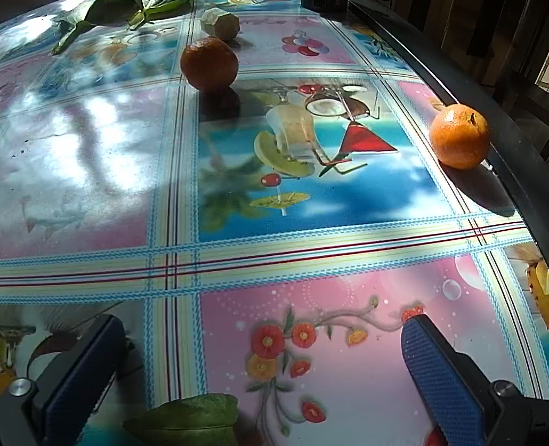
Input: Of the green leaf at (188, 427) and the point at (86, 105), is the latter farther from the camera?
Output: yes
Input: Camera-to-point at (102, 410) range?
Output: around 3.6in
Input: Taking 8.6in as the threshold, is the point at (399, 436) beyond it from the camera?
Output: no
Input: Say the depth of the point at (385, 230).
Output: around 5.6in
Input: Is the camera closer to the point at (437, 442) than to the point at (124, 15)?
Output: yes
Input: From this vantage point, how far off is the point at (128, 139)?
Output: around 6.8in
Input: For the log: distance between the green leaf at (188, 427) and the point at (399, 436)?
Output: around 2.8in
